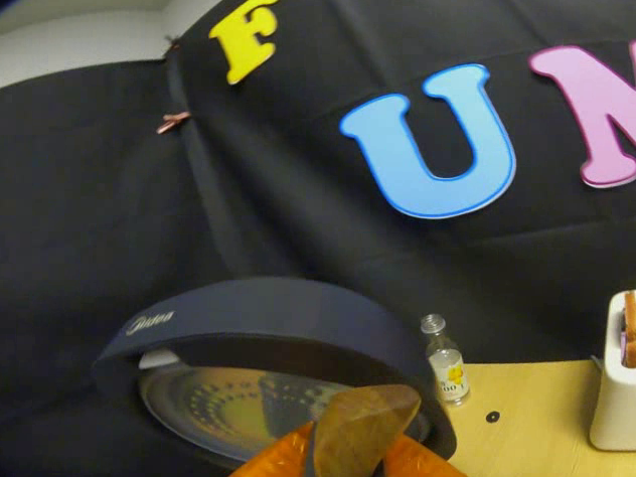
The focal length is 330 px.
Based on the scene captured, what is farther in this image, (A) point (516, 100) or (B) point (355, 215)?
(B) point (355, 215)

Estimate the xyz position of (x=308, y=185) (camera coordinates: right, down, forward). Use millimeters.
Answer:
(-22, -134, 711)

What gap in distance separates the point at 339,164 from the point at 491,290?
0.427m

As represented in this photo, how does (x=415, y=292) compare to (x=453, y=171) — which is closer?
(x=453, y=171)

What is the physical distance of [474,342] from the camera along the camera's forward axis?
0.599 metres

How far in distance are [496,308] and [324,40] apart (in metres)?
0.741

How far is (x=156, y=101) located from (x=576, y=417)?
141.6 centimetres

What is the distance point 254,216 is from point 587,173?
75.2 centimetres

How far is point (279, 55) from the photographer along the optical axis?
2.138ft

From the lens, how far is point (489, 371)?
529 mm

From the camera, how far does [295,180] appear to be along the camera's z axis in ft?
2.358

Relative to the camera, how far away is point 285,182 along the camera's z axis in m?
0.726

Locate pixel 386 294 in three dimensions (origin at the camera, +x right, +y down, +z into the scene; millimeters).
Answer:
(152, 138, 688)

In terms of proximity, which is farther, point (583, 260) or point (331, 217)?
point (331, 217)

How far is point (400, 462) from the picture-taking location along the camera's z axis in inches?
3.22

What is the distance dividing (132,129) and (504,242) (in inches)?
43.65

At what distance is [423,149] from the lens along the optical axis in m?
0.576

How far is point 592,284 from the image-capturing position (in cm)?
43.9

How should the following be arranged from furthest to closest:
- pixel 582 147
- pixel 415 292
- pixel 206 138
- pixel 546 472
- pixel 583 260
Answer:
pixel 206 138
pixel 415 292
pixel 583 260
pixel 582 147
pixel 546 472

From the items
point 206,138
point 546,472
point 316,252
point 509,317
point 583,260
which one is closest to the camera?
point 546,472

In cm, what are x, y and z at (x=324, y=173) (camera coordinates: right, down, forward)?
(1.3, -16.2, 69.4)

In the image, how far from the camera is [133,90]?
2.891 feet

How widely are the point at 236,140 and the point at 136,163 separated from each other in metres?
0.386
